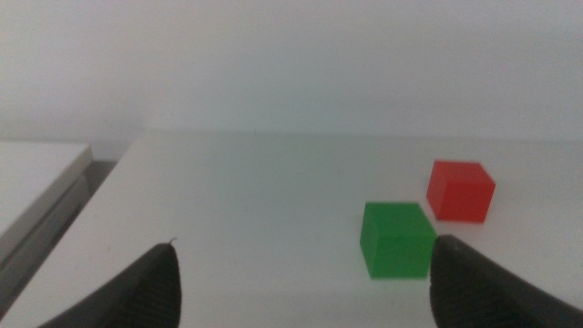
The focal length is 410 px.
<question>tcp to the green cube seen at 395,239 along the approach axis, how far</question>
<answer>19.5 cm</answer>
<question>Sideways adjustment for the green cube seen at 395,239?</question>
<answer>right: 8.2 cm</answer>
